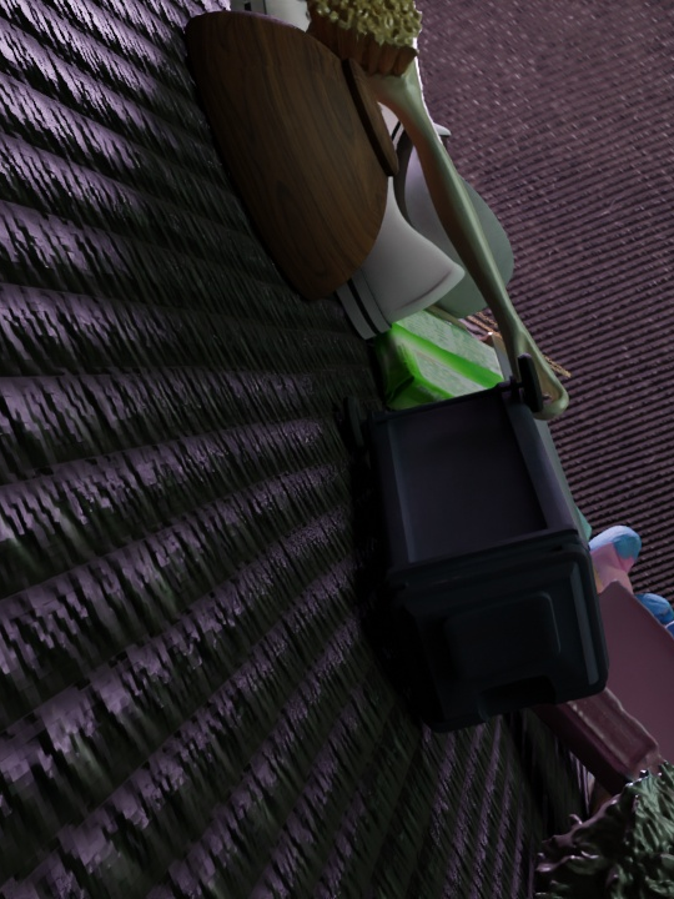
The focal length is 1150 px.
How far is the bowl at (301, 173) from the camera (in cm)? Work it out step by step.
Edges: (206, 12), (331, 296)
Actual size ≈ 15.5 cm
Size in pixels = √((331 - 206)² + (296 - 12)²) = 310 px
Depth = focal length · actual size / size in pixels = 1150 · 15.5 / 310 = 57.5 cm
